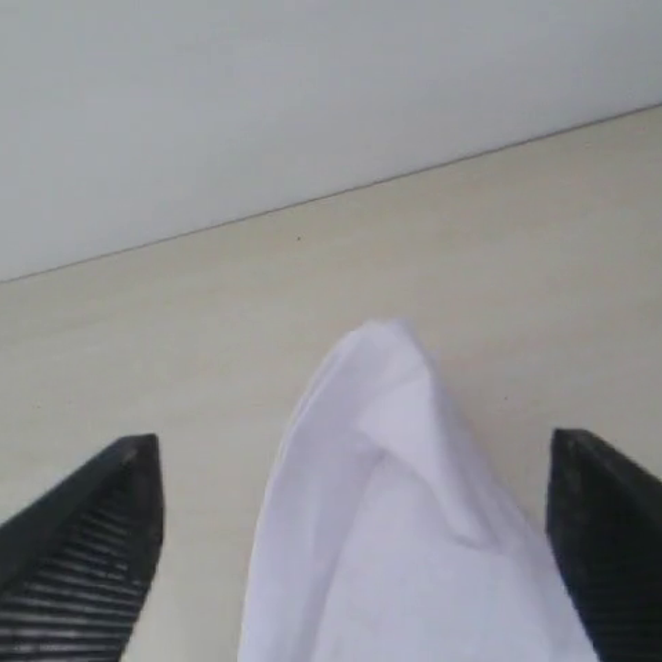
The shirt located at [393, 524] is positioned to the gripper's right.
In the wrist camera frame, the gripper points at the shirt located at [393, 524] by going down.
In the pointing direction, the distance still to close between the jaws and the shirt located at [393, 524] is 9.3cm.
